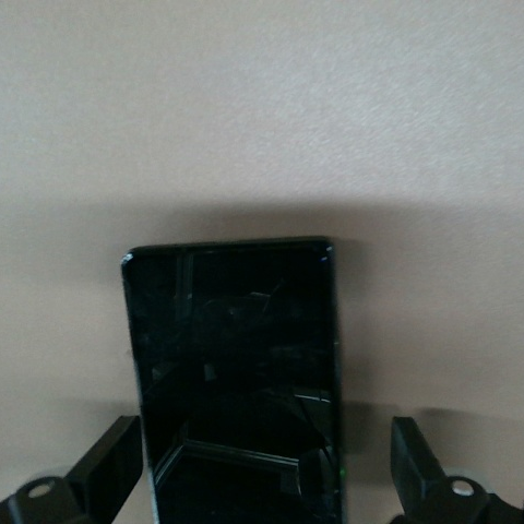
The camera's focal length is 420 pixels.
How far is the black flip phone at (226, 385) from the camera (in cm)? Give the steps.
Physical size ≈ 6.5 cm
Edges: (140, 390), (340, 380)
Apparent size = √((340 − 140)² + (390 − 380)²) = 200 px
Depth = focal length × physical size ÷ apparent size = 420 × 6.5 ÷ 200 = 13.7 cm
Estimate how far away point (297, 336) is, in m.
0.127
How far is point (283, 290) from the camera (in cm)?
12.5
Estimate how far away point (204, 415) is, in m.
0.136
